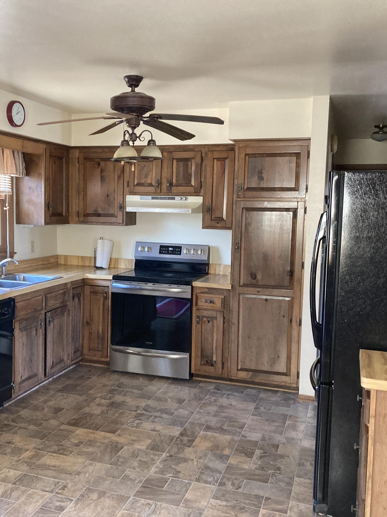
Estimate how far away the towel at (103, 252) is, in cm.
572.2
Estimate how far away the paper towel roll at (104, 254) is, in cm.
572.2
